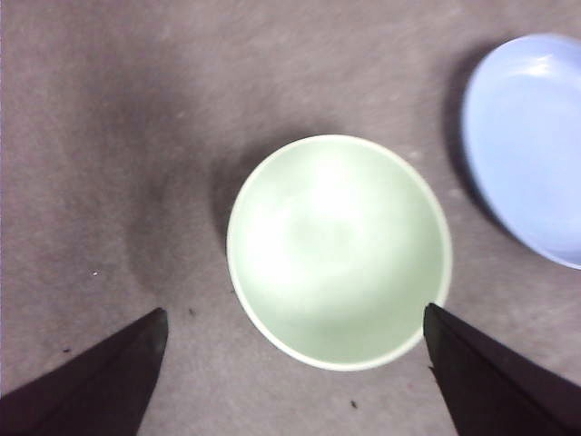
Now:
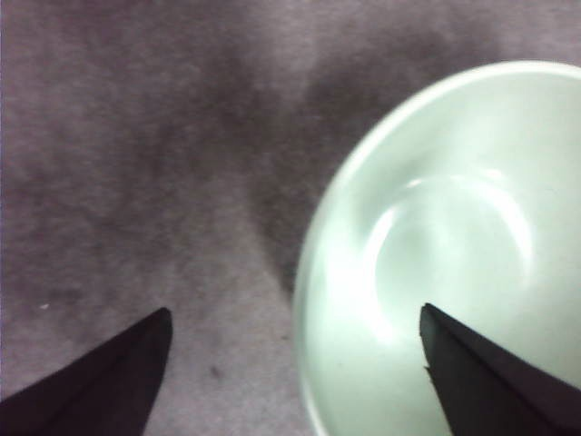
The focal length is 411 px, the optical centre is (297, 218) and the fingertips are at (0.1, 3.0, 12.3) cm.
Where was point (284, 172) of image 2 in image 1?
[229, 198]
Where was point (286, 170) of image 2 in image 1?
[230, 197]
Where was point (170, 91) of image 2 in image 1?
[168, 159]
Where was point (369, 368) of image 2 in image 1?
[277, 298]
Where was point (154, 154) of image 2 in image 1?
[158, 191]
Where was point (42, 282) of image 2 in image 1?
[94, 260]
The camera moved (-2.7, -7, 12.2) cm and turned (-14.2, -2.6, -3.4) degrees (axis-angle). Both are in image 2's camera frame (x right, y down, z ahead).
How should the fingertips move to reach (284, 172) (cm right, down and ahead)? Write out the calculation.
Match in image 1: (229, 198)
Lens distortion: small
Without the rotation = (229, 198) rotated by (14.2, 2.6, 3.4) degrees = (250, 89)
Disparity in y = 89 − 172 = -83 px
Pixels from centre = 89 − 218 = -129 px
Depth = (focal length × move down − pixels from centre × move ahead) ÷ disparity = (411 × (-7) − (-129) × 12.2) ÷ (-83) = (-2877 − (-1573.8)) ÷ (-83) = -1303.2 ÷ (-83) = 15.7 cm
Right of the camera = (x − centre x) × depth ÷ focal length = (284 − 297) × 15.7 ÷ 411 = -0.5 cm
Down from the camera = (y − centre y) × depth ÷ focal length = (172 − 218) × 15.7 ÷ 411 = -1.8 cm
Offset = (right, down, depth) − fingertips = (-0.5, -1.8, 15.7) − (0.1, 3.0, 12.3) = (-0.6, -4.8, 3.4) cm
Would the fingertips close on that exact spot? no
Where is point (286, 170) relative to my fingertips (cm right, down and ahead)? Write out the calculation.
Match in image 1: (230, 197)
Lens distortion: small
Without the rotation = (230, 197) rotated by (14.2, 2.6, 3.4) degrees = (251, 88)
Disparity in y = 88 − 170 = -82 px
Pixels from centre = 88 − 218 = -130 px
Depth = (focal length × move down − pixels from centre × move ahead) ÷ disparity = (411 × (-7) − (-130) × 12.2) ÷ (-82) = (-2877 − (-1586)) ÷ (-82) = -1291 ÷ (-82) = 15.7 cm
Right of the camera = (x − centre x) × depth ÷ focal length = (286 − 297) × 15.7 ÷ 411 = -0.4 cm
Down from the camera = (y − centre y) × depth ÷ focal length = (170 − 218) × 15.7 ÷ 411 = -1.8 cm
Offset = (right, down, depth) − fingertips = (-0.4, -1.8, 15.7) − (0.1, 3.0, 12.3) = (-0.5, -4.8, 3.4) cm
Would the fingertips close on that exact spot? no
